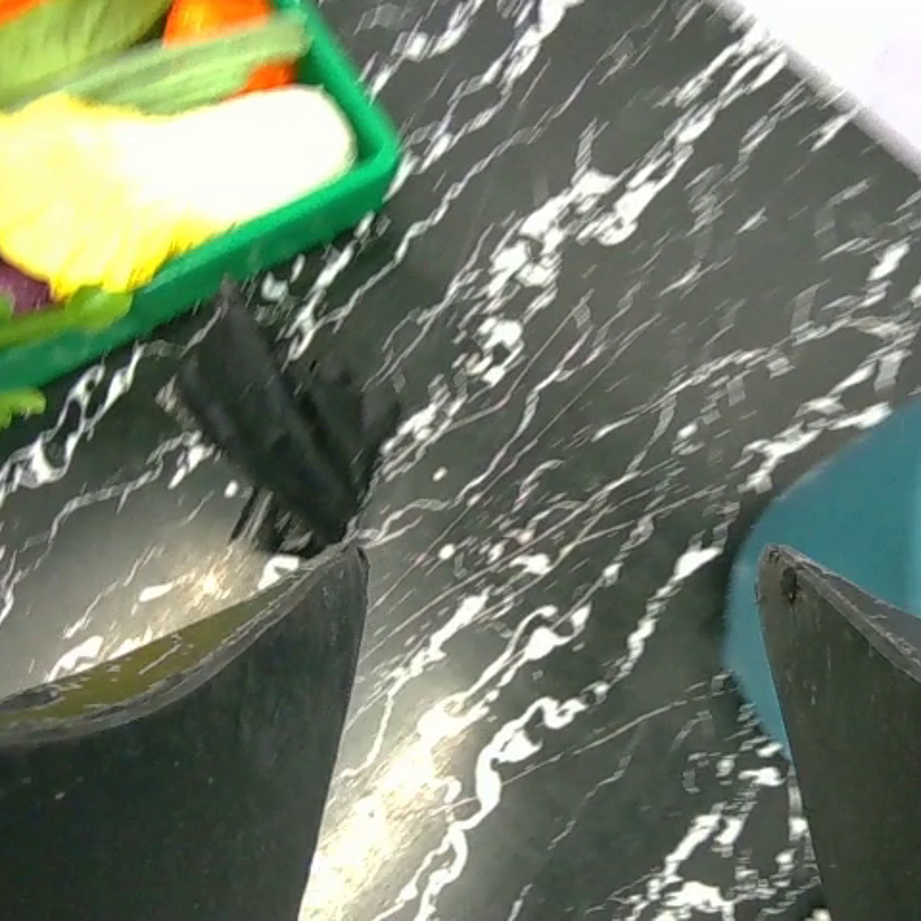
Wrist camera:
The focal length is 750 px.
How much left-right adjustment before the fingers are lined up with the yellow-white vegetable?
A: 24.7 cm left
B: 24.7 cm right
A
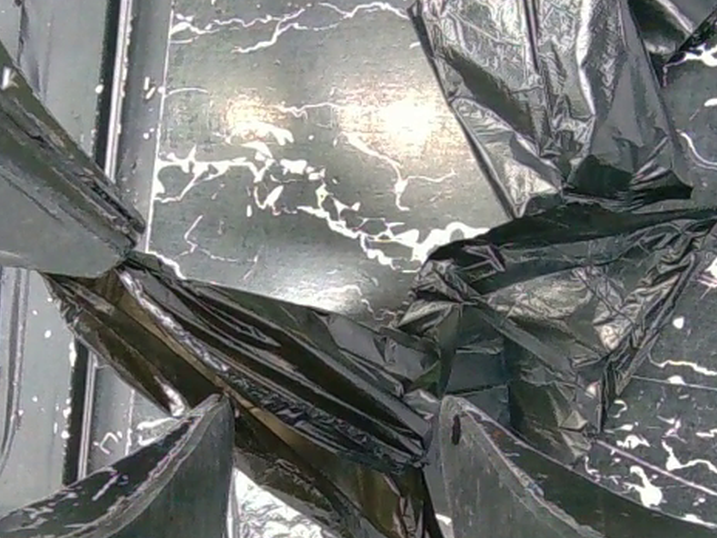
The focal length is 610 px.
How much left-right adjustment before the fingers are lined up with the black trash bag at (533, 47)?
A: 8.7 cm left
B: 8.7 cm right
B
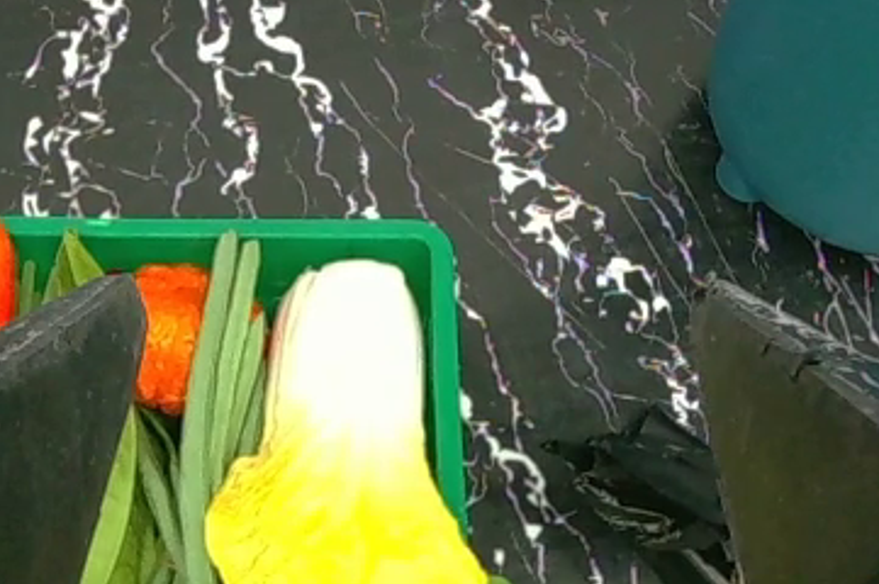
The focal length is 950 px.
How much left-right adjustment before the fingers are lined up with the yellow-white vegetable?
A: 3.1 cm right
B: 3.1 cm left
B
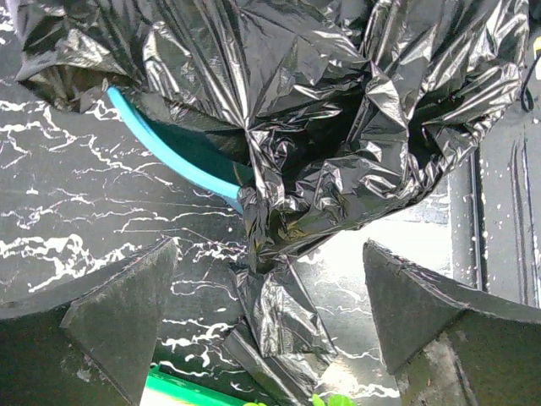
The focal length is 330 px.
How much left-right adjustment before the fingers are lined up with the teal trash bin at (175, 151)?
A: 5.0 cm right
B: 5.0 cm left
B
